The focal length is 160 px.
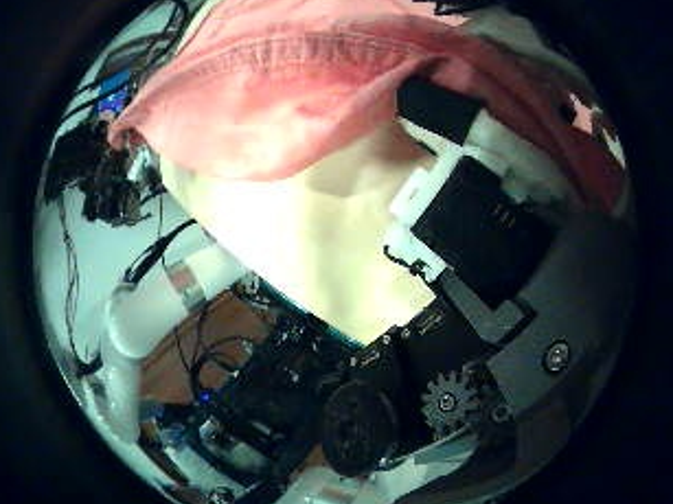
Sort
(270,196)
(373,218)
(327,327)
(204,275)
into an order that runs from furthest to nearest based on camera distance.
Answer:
(327,327), (204,275), (270,196), (373,218)

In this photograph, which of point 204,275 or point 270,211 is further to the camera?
point 204,275

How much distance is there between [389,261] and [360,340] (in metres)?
0.14

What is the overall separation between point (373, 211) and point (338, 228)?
38 millimetres

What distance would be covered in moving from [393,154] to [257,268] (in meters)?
0.25

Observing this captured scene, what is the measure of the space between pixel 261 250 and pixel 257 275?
0.15 meters

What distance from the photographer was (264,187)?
0.554 ft

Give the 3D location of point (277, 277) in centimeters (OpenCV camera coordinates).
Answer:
(-8.8, 3.8, 23.7)

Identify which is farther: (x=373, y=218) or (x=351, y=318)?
(x=351, y=318)

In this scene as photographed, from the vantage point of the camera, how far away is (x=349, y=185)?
12.9 centimetres

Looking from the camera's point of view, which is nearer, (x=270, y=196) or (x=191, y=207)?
(x=270, y=196)

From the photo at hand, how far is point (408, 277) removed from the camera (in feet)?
0.47

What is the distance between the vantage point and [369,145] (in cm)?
10.7

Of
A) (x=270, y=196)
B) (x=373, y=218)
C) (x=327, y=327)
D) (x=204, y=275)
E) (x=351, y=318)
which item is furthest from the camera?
(x=327, y=327)

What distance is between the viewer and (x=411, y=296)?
0.15 meters

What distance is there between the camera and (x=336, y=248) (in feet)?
0.54

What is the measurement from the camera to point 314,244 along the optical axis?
17.5 cm

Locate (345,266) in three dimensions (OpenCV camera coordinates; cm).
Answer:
(0.9, 1.5, 17.0)

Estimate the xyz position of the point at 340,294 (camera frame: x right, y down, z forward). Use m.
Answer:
(0.005, 0.051, 0.194)

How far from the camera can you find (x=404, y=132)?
3.65 inches

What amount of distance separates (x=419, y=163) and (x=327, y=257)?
0.402 feet

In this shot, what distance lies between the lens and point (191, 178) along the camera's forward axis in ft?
0.78

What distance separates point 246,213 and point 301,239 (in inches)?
3.70
